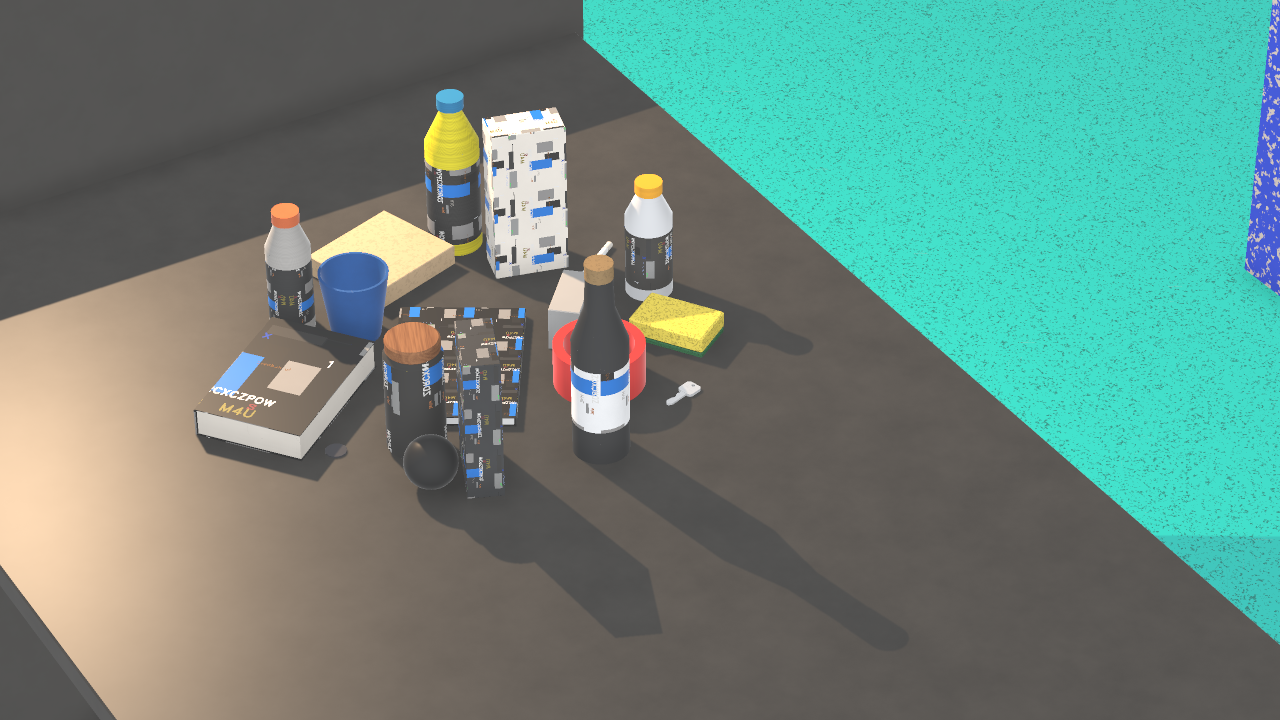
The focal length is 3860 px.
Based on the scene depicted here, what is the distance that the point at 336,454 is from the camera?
3990 mm

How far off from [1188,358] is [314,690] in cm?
209.9

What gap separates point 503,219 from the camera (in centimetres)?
420.8

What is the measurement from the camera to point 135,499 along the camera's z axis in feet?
12.907

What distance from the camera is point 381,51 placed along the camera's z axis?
453.4cm

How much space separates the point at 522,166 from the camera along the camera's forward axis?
4.175 metres

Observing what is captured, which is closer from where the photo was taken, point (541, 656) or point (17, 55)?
point (541, 656)

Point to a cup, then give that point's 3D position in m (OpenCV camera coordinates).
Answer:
[354,293], at (-0.303, -0.070, 4.095)

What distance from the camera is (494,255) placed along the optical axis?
4.238m

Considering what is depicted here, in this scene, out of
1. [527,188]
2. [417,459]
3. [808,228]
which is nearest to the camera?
[417,459]

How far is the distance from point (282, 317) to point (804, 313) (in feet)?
1.851

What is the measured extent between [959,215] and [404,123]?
1.456 meters

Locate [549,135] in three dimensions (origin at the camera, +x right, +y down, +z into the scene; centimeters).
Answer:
(-9.7, -24.2, 416.1)

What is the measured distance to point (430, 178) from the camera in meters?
4.240

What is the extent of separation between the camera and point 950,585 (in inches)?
150.18

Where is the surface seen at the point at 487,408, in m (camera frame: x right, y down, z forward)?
(-0.153, 0.049, 3.868)

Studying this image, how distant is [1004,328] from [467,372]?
1.820 meters

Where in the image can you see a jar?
(413, 385)

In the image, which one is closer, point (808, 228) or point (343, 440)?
point (343, 440)
